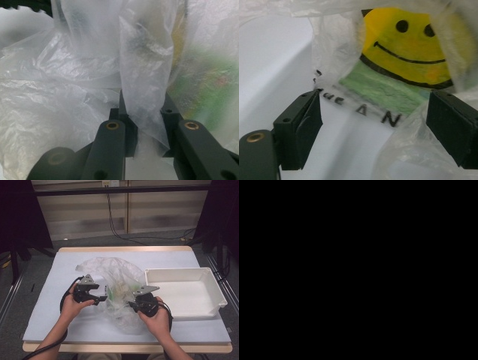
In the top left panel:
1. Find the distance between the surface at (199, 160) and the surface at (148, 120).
Approximately 3.6cm.
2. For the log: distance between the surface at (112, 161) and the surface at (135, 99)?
My estimate is 4.2cm.
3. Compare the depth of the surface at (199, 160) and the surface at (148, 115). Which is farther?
That would be the surface at (148, 115).
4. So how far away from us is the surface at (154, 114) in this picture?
Depth: 8.7cm.
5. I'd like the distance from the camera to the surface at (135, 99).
I'd estimate 8.9cm.
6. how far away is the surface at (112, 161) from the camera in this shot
The surface at (112, 161) sits about 5.3cm away.
